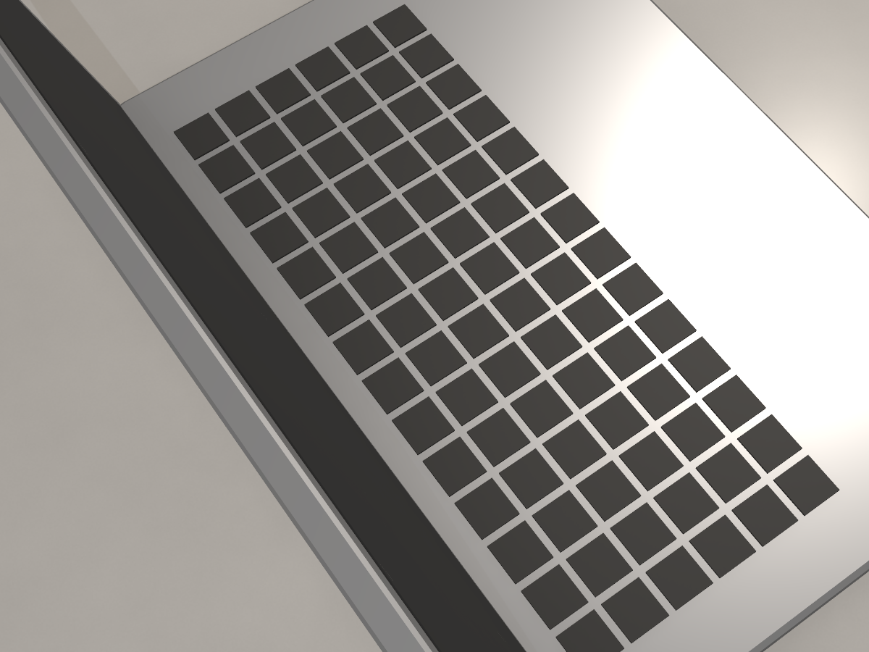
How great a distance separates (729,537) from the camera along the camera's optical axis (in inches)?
18.83

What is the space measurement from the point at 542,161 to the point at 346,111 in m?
0.080

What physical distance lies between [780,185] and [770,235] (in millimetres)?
24

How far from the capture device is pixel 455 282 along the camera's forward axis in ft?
1.721

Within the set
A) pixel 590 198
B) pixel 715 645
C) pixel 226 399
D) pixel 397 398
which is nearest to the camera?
pixel 226 399

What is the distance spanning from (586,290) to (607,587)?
0.374ft

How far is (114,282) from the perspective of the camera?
0.540 metres

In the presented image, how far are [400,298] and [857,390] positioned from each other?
0.168m

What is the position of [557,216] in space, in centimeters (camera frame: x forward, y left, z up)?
(53.8, -4.7, 4.2)

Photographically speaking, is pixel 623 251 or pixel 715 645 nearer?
pixel 715 645

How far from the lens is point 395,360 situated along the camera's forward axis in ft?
1.672

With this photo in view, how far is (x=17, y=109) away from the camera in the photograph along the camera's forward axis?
1.107 feet

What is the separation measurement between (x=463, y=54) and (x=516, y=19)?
0.093 ft

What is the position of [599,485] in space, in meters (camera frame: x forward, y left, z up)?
(0.487, -0.057, -0.055)

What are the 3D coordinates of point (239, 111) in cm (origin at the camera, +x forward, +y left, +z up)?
(56.1, 7.8, 8.5)

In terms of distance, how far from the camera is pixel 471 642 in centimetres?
33.8

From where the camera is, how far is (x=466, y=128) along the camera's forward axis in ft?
1.828

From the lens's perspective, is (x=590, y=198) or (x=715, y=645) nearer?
(x=715, y=645)

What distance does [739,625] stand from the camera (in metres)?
0.465

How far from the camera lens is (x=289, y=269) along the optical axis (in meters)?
0.527

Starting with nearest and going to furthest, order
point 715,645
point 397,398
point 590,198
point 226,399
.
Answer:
point 226,399 → point 715,645 → point 397,398 → point 590,198

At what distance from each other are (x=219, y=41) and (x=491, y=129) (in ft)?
0.414
